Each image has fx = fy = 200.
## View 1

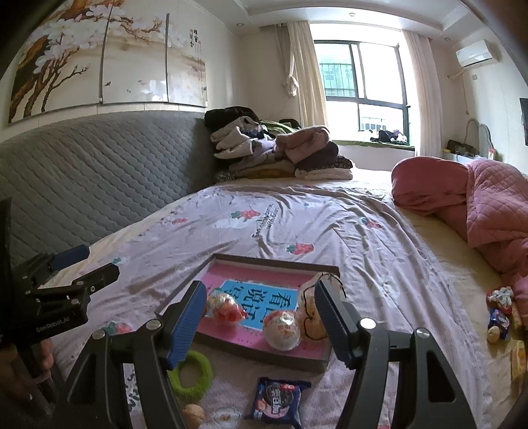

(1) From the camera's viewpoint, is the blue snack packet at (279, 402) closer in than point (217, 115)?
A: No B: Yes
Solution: B
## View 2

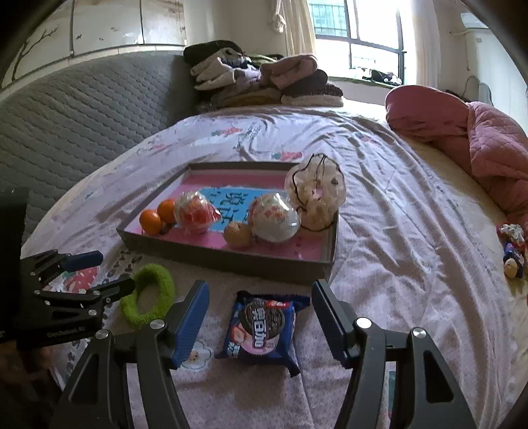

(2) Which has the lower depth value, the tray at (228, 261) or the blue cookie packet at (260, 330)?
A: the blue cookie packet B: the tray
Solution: A
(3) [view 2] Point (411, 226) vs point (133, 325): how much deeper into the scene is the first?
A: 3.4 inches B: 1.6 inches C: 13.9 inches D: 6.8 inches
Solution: A
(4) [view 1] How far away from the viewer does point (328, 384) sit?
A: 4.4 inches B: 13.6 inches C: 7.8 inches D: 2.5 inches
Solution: C
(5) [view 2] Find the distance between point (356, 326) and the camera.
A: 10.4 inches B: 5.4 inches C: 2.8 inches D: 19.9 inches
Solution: C
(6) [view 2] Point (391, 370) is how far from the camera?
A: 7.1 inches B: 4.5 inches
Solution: B
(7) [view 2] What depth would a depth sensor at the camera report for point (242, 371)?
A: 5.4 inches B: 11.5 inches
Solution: A
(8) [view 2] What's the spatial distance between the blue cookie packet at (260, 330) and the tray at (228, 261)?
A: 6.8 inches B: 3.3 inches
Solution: B
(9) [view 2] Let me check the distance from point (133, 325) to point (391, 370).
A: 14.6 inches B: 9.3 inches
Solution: B
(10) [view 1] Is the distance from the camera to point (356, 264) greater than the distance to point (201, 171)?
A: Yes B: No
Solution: B
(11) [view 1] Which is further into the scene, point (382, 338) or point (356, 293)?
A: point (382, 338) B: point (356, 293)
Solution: B
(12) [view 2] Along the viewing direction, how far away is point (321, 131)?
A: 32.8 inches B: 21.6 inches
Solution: B
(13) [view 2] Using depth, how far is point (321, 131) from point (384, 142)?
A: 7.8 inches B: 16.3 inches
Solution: A
